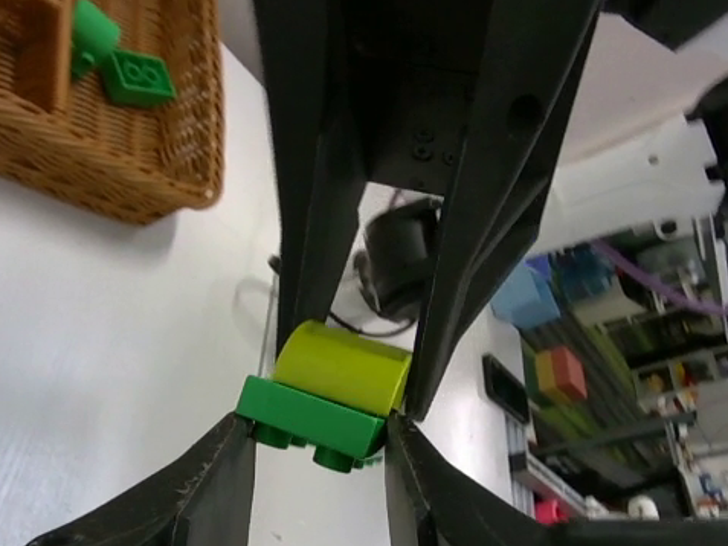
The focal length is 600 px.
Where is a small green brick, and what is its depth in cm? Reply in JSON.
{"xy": [135, 78], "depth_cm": 44.0}
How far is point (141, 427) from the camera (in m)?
0.395
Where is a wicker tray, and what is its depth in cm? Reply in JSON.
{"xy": [118, 165], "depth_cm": 36.3}
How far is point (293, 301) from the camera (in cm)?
16.3
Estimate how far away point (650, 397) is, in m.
4.698
